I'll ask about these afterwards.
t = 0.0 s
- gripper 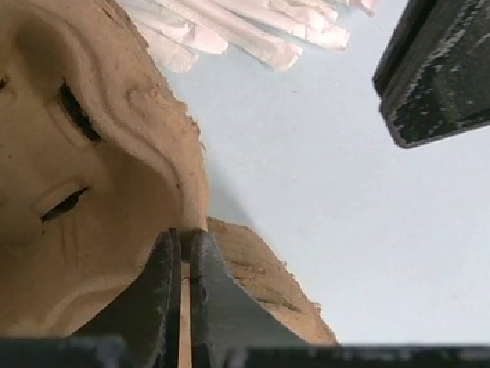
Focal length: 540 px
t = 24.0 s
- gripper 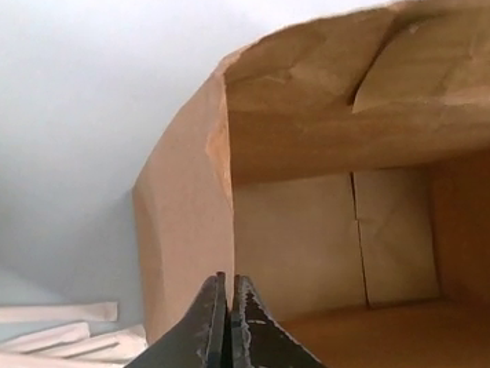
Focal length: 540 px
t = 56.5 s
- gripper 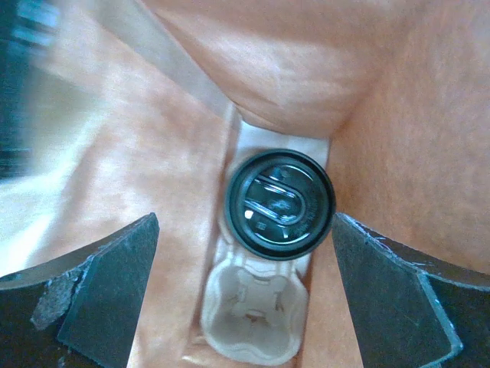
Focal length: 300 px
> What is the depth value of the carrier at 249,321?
0.346 m
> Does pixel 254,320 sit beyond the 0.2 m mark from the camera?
Yes
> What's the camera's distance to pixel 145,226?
0.132 m
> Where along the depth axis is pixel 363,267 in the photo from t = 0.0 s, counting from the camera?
0.288 m
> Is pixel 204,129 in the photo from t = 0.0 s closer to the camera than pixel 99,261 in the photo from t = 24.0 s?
Yes
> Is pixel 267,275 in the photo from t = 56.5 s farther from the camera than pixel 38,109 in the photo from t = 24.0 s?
No
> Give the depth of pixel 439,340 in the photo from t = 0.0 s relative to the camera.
0.310 m
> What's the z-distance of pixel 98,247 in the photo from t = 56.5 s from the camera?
0.100 m
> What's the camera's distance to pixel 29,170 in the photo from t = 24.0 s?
0.408 m
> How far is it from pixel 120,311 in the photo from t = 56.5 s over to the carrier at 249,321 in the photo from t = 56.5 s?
0.271 m
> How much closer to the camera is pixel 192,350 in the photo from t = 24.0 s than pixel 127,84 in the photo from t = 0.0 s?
0.047 m
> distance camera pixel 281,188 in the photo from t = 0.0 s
0.267 m
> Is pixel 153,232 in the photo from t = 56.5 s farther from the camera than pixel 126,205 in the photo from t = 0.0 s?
No
